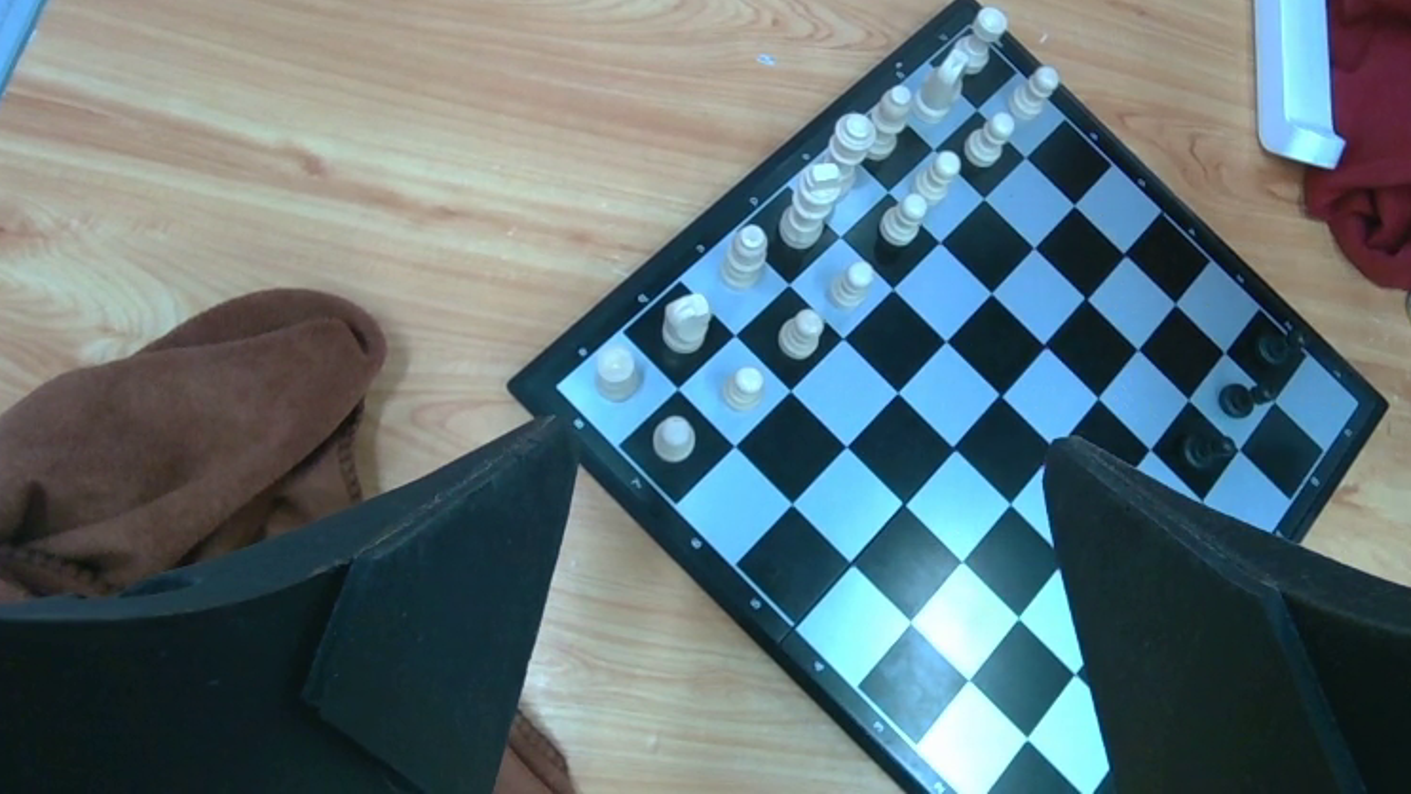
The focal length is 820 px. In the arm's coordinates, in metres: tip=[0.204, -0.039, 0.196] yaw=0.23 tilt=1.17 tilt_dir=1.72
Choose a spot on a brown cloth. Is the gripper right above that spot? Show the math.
Brown cloth: pixel (171, 453)
Where the gripper would land: (722, 522)
Offset right in the image ≈ -0.184 m
Offset up in the image ≈ 0.014 m
Image right, in the arm's axes = (cos(yaw), sin(yaw)) = (cos(0.23), sin(0.23)) = (0.974, 0.228)
Image up, in the arm's axes = (-sin(yaw), cos(yaw)) = (-0.228, 0.974)
Move = offset right × image right + offset up × image up = -0.184 × (0.974, 0.228) + 0.014 × (-0.228, 0.974) = (-0.182, -0.028) m
Target = tip + move = (0.204, -0.039) + (-0.182, -0.028) = (0.022, -0.067) m
Length of the move = √((-0.182)² + (-0.028)²) = 0.184 m
Lined up (within 0.02 m)? 0.184 ≥ 0.02, so no
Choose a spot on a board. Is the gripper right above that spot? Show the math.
Board: pixel (1066, 318)
Where the gripper would land: (722, 522)
Offset right in the image ≈ 0.146 m
Offset up in the image ≈ 0.094 m
Image right, in the arm's axes = (cos(yaw), sin(yaw)) = (cos(0.23), sin(0.23)) = (0.974, 0.228)
Image up, in the arm's axes = (-sin(yaw), cos(yaw)) = (-0.228, 0.974)
Move = offset right × image right + offset up × image up = 0.146 × (0.974, 0.228) + 0.094 × (-0.228, 0.974) = (0.121, 0.125) m
Target = tip + move = (0.204, -0.039) + (0.121, 0.125) = (0.325, 0.086) m
Length of the move = √(0.121² + 0.125²) = 0.174 m
Lined up (within 0.02 m)? 0.174 ≥ 0.02, so no
